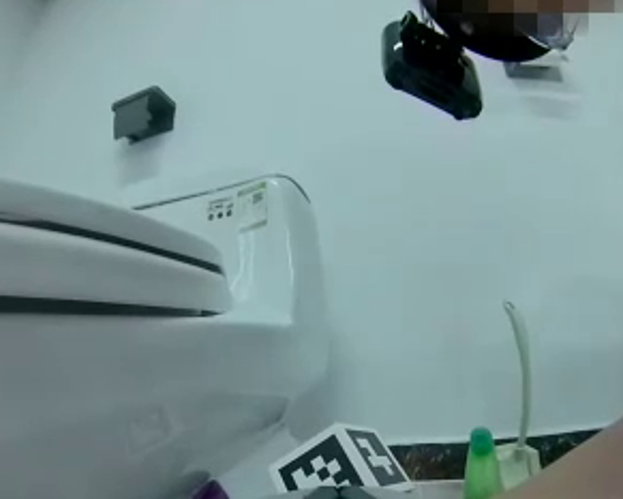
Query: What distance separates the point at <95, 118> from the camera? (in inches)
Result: 43.6 in
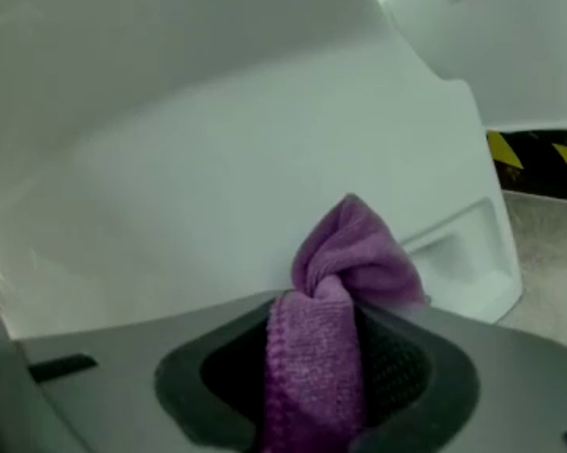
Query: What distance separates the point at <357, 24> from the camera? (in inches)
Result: 4.0 in
